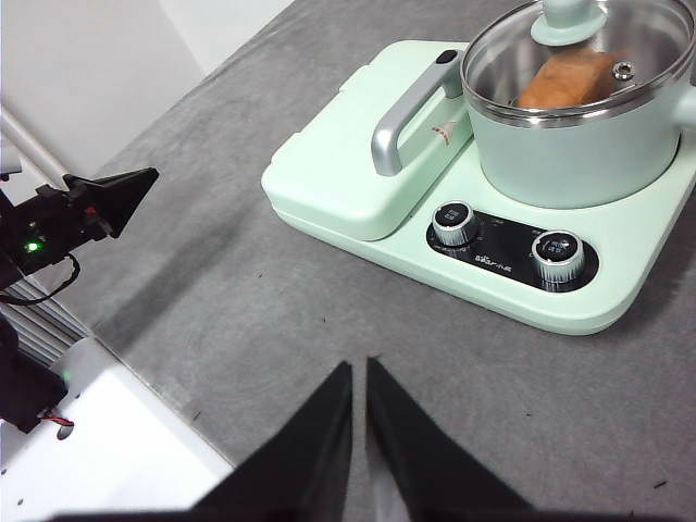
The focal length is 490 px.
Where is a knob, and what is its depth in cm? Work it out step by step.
Location: (455, 223)
Edges: (446, 203), (464, 244)
Span in the image = sqrt((464 - 446)^2 + (244 - 203)^2) = 45 px
Actual span: about 3.8 cm
Depth = focal length * actual span / span in the image = 490 * 3.8 / 45 = 41.4 cm
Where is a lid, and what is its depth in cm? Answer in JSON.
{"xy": [646, 35], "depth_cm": 35.4}
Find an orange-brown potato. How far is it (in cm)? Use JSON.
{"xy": [576, 76], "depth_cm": 34.7}
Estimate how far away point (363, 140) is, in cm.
47.3
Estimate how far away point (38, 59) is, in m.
1.260
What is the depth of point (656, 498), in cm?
29.5
